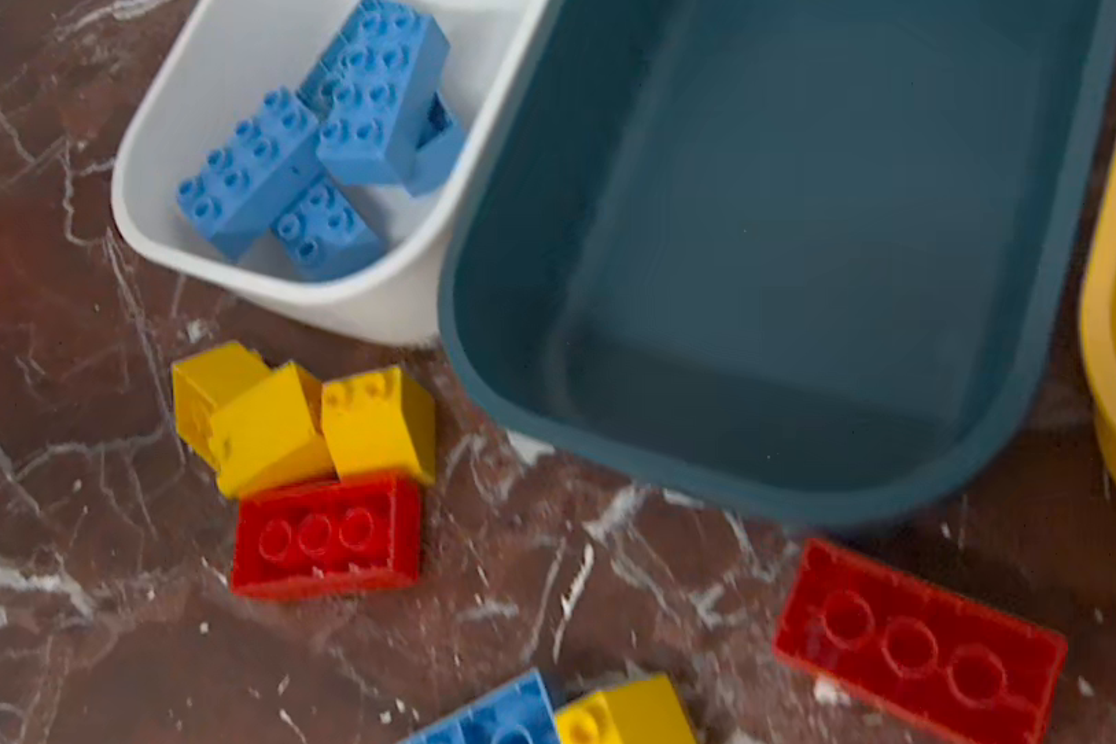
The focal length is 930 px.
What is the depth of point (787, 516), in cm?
22.0
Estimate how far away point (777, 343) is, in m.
0.302
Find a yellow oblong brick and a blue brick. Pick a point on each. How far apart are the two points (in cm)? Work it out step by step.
Yellow oblong brick: at (628, 739), depth: about 24.9 cm
Blue brick: at (261, 166), depth: about 37.0 cm
Gap across the image: about 20.8 cm
Depth gap = 37.0 - 24.9 = 12.1 cm
Distance = sqrt(gap across the image^2 + depth gap^2) = sqrt(20.8^2 + 12.1^2) = 24.1 cm
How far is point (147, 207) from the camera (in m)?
0.368
